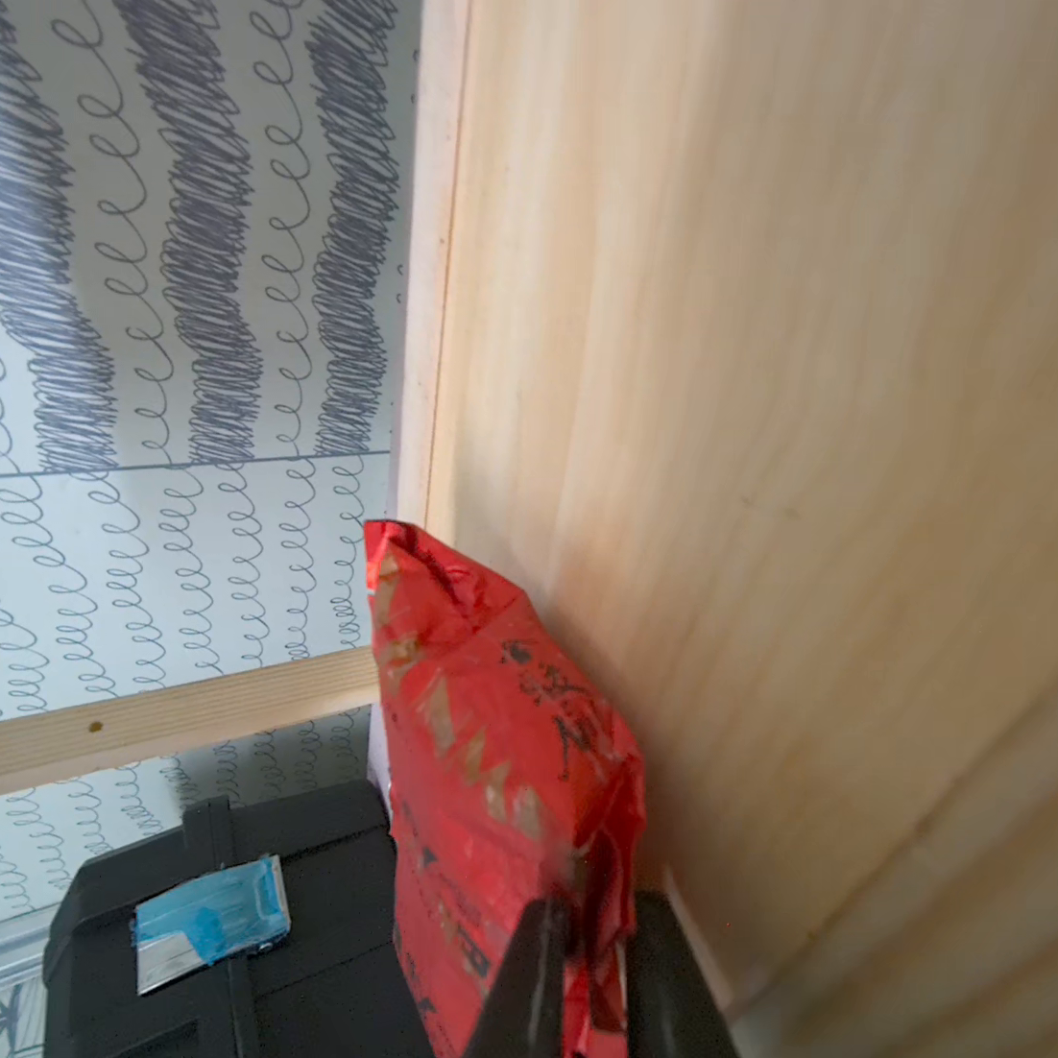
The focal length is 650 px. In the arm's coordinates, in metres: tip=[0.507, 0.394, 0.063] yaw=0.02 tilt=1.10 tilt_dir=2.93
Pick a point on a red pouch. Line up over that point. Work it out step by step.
Red pouch: pixel (504, 759)
Where the gripper would land: (679, 893)
Offset right in the image ~ -0.011 m
Offset up in the image ~ 0.023 m
Image right, in the arm's axes = (cos(yaw), sin(yaw)) = (cos(0.02), sin(0.02)) = (1.000, 0.020)
Image up, in the arm's axes = (-sin(yaw), cos(yaw)) = (-0.020, 1.000)
Move = offset right * image right + offset up * image up = -0.011 * (1.000, 0.020) + 0.023 * (-0.020, 1.000) = (-0.011, 0.023) m
Target = tip + move = (0.507, 0.394) + (-0.011, 0.023) = (0.496, 0.417) m
Length of the move = sqrt((-0.011)**2 + 0.023**2) = 0.025 m
Lined up to begin with (within 0.02 m)? 0.025 >= 0.02, so no
